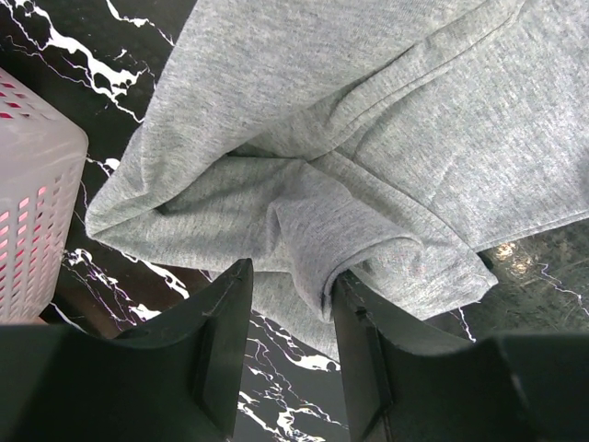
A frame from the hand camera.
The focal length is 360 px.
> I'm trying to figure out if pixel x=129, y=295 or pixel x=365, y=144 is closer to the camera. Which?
pixel x=365, y=144
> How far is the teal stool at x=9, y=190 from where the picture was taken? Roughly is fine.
teal stool not found
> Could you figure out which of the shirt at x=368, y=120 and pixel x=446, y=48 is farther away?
the shirt at x=368, y=120
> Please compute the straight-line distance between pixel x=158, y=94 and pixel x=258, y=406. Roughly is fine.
10 in
